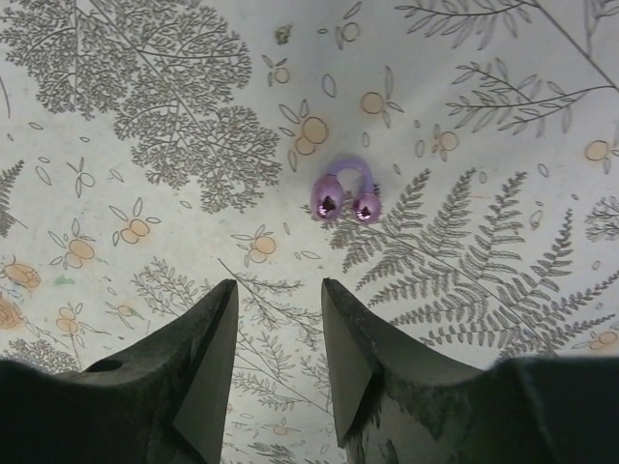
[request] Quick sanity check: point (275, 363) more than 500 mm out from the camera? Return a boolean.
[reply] False
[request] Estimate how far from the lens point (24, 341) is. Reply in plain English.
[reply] Maybe 244 mm.
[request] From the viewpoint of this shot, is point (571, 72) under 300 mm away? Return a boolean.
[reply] True
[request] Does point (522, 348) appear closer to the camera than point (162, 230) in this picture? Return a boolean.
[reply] False
